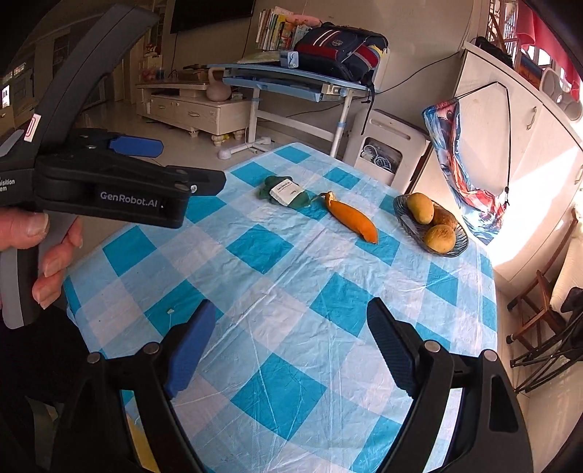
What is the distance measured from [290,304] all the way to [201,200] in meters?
0.185

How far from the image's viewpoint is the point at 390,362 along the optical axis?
0.261 ft

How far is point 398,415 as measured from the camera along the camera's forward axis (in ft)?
0.439

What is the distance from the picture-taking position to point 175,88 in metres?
1.377

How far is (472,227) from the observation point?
772 millimetres

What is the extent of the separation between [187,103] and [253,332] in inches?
65.92

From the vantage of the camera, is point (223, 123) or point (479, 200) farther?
point (223, 123)

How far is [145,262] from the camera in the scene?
201 millimetres

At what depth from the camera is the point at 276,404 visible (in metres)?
0.138

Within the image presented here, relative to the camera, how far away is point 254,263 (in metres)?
0.228

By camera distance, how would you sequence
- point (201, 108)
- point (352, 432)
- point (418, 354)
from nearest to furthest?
point (418, 354) < point (352, 432) < point (201, 108)

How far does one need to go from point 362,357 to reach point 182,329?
15.7 centimetres

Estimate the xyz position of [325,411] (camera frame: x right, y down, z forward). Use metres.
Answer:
(0.027, 0.130, 0.137)

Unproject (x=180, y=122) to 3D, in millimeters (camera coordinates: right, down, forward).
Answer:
(-857, -943, 1390)

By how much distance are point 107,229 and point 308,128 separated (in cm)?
112.5

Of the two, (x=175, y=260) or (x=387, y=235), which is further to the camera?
(x=387, y=235)

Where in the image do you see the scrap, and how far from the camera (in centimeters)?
(169, 311), 17.2 centimeters

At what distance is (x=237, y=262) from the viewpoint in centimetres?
22.5
